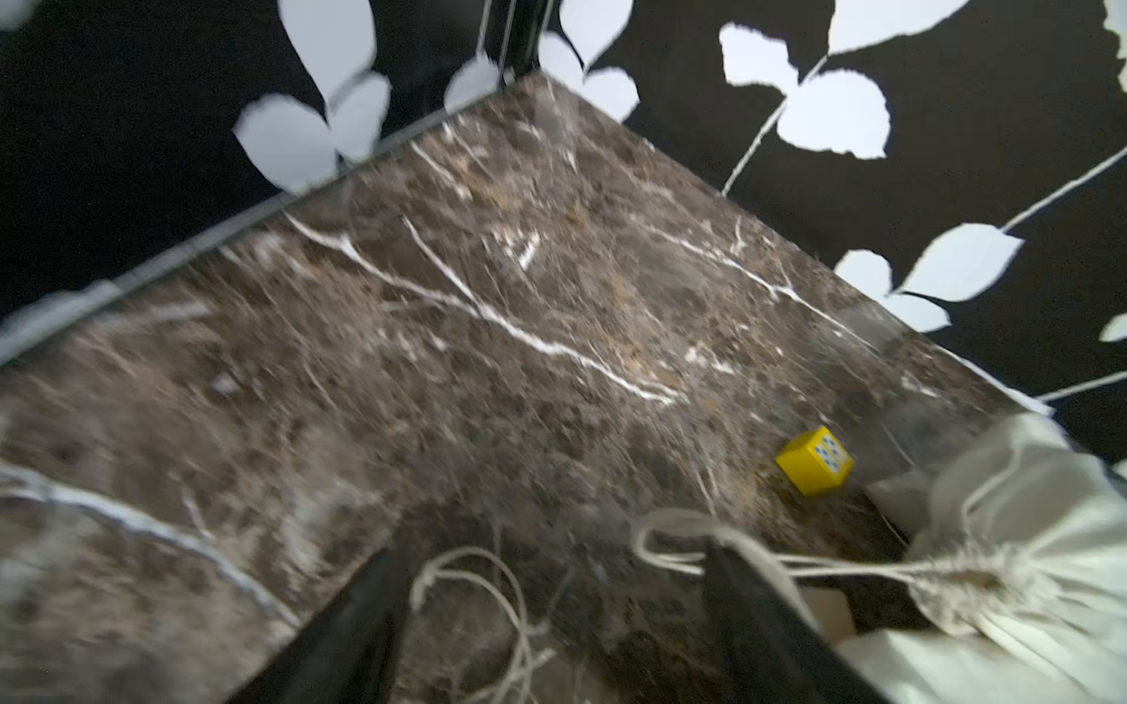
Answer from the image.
[request] How much jaw opening does the small yellow cube located at (x=816, y=460) require? In millimeters, please.
[reply] 39 millimeters
[request] Distance of the small yellow cube located at (x=816, y=460) from the lens? In millimeters, please.
[reply] 260 millimeters
